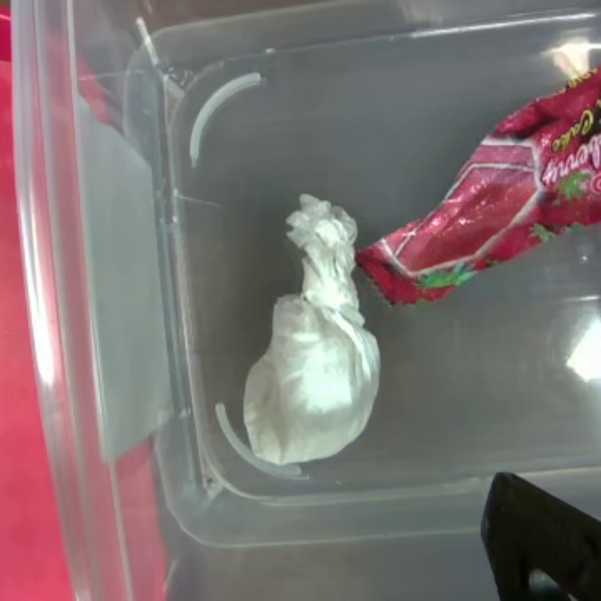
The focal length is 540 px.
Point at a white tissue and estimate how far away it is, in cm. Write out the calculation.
Position in the image: (313, 358)
Endpoints: (292, 463), (353, 218)
Size in the image = √((353 - 292)² + (463 - 218)²) = 252 px
Physical size ≈ 8.2 cm
Distance = focal length · physical size / size in the image = 540 · 8.2 / 252 = 17.6 cm
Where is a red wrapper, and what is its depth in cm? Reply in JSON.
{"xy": [555, 159], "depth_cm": 18.2}
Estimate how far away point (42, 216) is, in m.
0.11
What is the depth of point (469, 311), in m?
0.20
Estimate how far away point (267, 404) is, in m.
0.17
